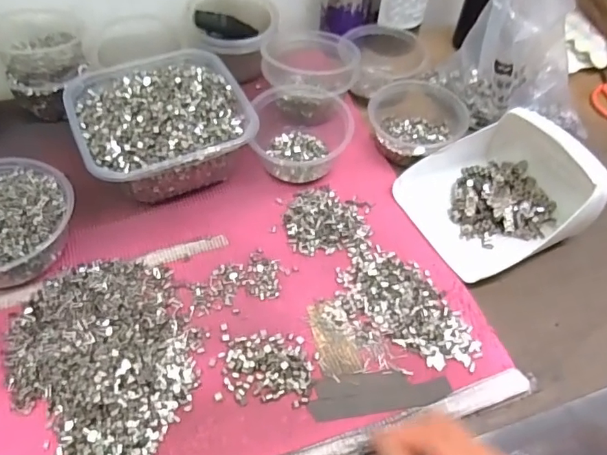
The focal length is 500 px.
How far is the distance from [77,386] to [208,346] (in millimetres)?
107

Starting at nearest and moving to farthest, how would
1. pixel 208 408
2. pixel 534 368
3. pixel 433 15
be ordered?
1. pixel 208 408
2. pixel 534 368
3. pixel 433 15

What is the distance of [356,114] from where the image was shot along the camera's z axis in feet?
2.07

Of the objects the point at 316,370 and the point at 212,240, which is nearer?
the point at 316,370

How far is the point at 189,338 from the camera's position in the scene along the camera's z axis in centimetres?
44.3

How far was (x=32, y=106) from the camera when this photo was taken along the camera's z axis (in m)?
0.58

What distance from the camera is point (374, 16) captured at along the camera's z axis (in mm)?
699

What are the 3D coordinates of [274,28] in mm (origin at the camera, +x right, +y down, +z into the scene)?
(-37, -252, 632)

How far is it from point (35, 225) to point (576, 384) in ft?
1.64

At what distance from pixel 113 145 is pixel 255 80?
23.2cm

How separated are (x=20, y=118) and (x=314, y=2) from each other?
411 millimetres

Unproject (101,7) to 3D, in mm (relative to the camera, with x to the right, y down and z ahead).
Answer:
(-249, -271, 616)

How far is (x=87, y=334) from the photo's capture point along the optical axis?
1.414 ft

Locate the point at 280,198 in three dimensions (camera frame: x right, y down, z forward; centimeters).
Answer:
(-2.5, -3.1, 54.6)

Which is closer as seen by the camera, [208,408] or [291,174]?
[208,408]

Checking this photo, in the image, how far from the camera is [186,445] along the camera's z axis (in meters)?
0.39

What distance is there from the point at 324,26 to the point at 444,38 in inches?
8.11

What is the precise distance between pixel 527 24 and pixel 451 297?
0.996 ft

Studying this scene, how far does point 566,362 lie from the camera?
1.499 ft

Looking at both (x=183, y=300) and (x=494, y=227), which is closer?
(x=183, y=300)

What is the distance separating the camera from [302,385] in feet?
1.39

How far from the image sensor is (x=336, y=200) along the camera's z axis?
1.780 feet

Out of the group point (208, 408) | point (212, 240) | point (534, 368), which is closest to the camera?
point (208, 408)
